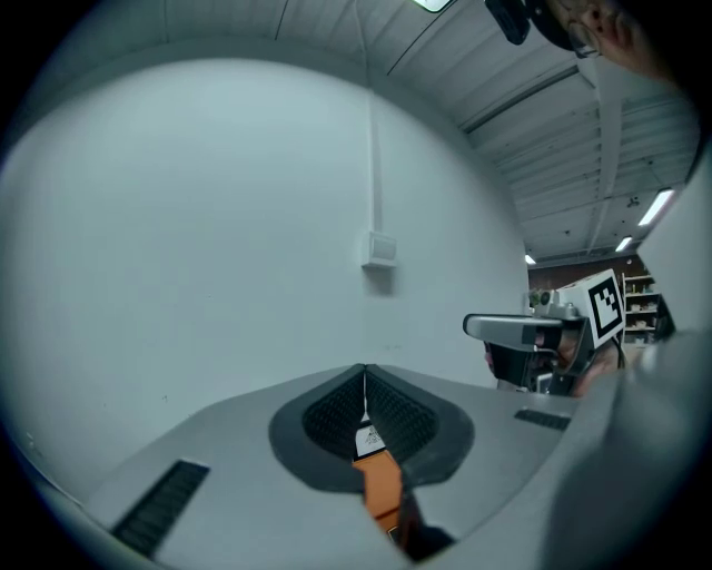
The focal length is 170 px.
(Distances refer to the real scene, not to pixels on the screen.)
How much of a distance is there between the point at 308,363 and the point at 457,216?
83.1cm

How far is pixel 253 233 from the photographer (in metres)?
0.327

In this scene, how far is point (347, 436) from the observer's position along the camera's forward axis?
0.269 ft

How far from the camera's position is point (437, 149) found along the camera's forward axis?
2.282ft

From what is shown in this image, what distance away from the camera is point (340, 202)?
0.427m

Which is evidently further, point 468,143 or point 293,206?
point 468,143

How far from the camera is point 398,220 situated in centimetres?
51.1

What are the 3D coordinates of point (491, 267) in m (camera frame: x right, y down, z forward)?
(0.767, -0.096, 0.818)

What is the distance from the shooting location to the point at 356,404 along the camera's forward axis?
0.310 feet

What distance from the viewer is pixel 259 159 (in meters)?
0.333

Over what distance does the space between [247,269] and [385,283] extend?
348mm

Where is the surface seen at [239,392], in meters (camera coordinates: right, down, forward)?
(-0.257, 0.236, 0.285)

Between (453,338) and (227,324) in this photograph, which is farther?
(453,338)

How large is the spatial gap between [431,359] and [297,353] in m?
0.445

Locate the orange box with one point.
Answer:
(377, 490)

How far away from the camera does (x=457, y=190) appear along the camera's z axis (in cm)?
72.1

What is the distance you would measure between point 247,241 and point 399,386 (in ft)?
1.267

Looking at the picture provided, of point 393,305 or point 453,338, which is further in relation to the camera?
point 453,338
